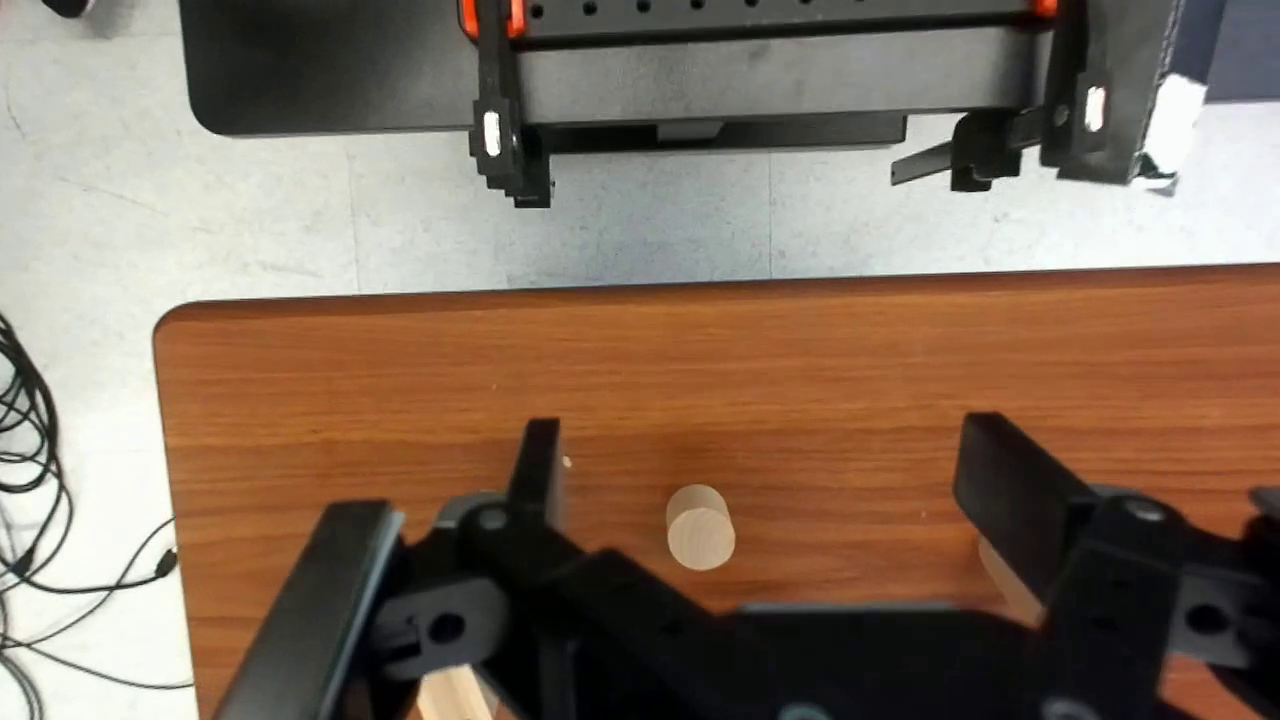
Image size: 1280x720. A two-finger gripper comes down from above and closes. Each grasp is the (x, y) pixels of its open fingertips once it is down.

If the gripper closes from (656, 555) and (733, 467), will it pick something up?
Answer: Yes

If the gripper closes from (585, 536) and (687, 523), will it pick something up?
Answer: No

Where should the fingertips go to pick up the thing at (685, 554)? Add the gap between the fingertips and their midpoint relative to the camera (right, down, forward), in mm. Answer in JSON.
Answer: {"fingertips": [[644, 523], [748, 503]], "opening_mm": 48, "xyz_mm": [24, 68, 329]}

